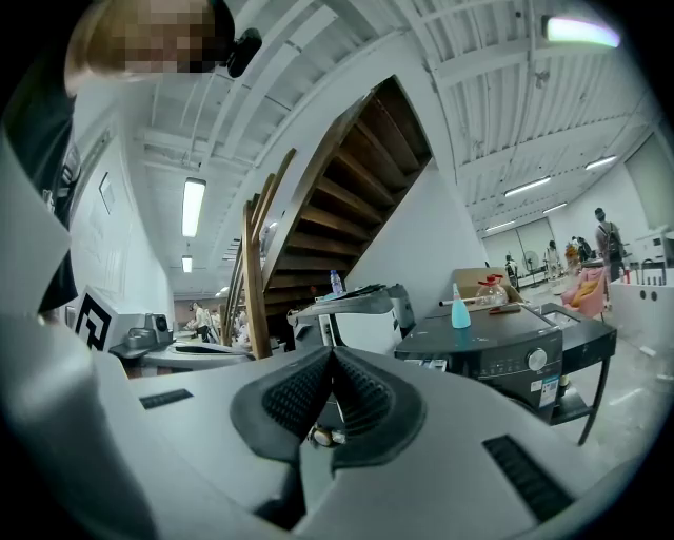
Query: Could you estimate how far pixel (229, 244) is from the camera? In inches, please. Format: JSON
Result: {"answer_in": 112.2}
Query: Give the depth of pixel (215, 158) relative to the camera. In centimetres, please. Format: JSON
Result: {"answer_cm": 100.8}
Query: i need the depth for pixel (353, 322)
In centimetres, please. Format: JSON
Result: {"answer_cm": 84.0}
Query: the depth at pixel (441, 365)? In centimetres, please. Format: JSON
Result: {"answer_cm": 42.7}
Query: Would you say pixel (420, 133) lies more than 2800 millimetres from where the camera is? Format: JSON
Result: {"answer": false}
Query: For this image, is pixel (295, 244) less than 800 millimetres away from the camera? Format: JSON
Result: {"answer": false}
